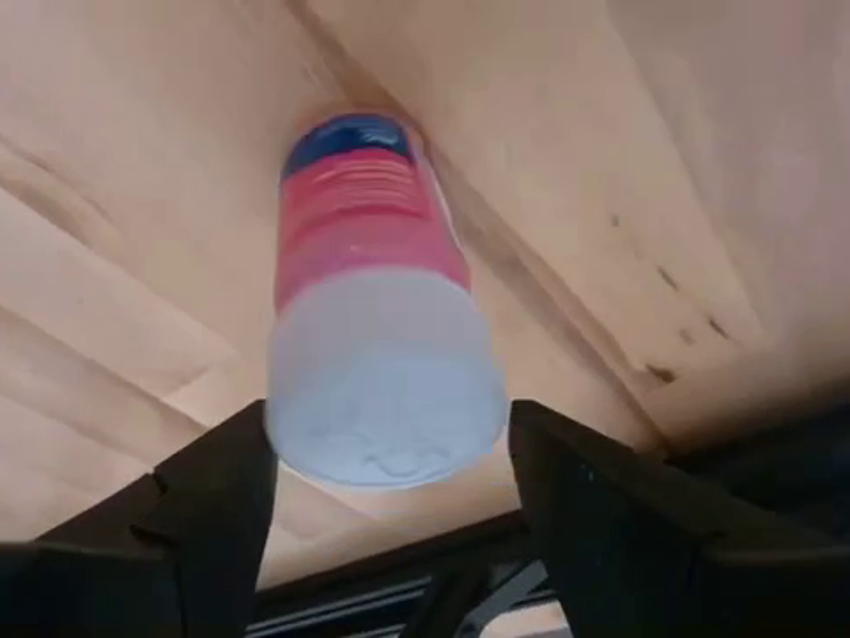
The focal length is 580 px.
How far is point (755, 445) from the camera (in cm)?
20.2
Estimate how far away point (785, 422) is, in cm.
20.1
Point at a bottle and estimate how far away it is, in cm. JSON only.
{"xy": [388, 397], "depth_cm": 8.5}
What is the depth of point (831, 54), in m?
0.115
